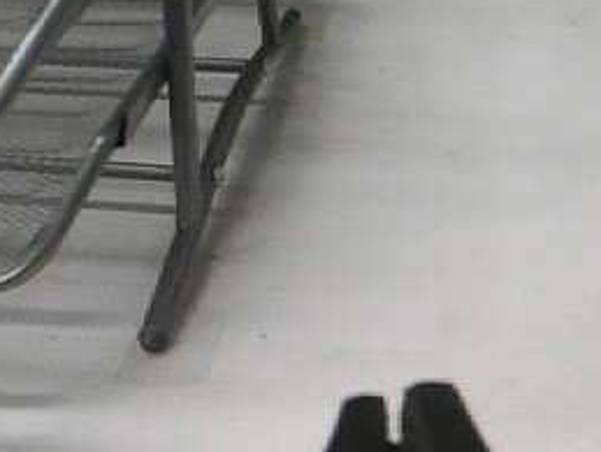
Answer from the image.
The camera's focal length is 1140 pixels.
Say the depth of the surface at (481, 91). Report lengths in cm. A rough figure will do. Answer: 54 cm
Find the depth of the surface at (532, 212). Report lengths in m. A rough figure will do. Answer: 0.45 m
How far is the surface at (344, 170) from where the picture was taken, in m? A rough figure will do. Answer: 0.49 m
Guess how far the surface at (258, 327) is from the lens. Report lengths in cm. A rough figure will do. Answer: 40 cm
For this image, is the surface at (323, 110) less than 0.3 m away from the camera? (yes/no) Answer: No
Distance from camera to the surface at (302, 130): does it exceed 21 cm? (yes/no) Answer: Yes
